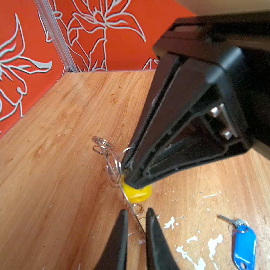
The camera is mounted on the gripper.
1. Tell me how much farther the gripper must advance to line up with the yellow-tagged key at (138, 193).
0.021 m
